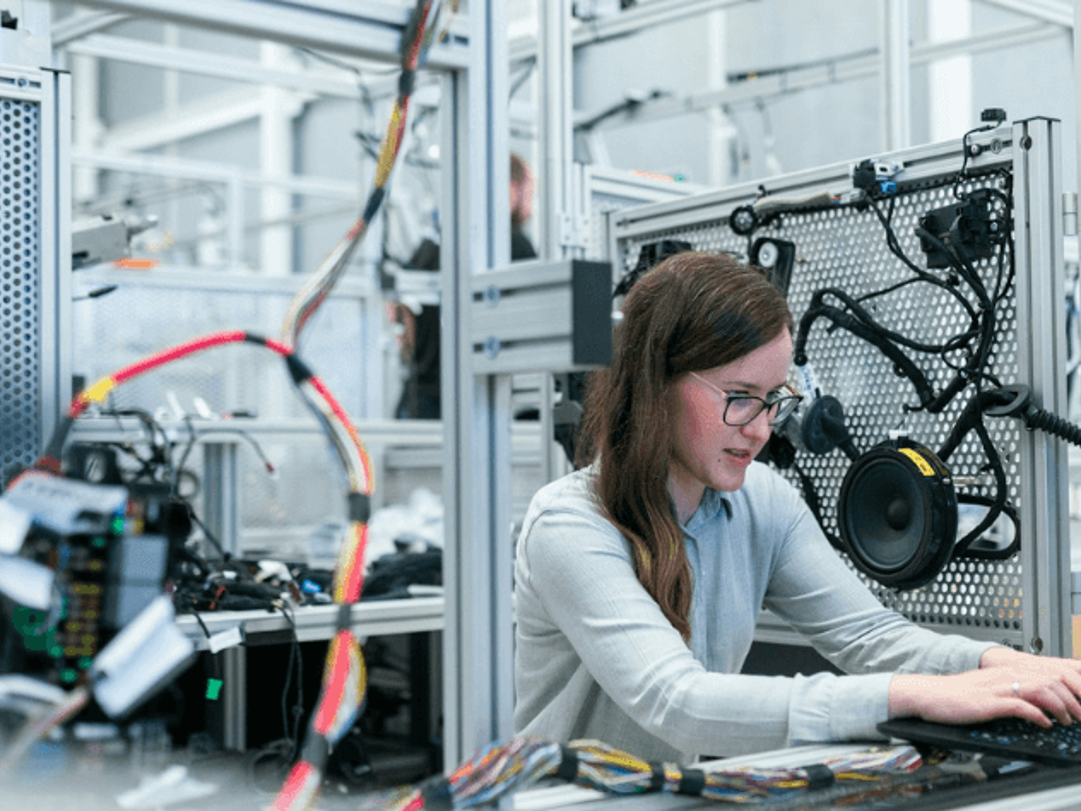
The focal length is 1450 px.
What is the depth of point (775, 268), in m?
1.86
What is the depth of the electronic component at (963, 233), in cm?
158.2
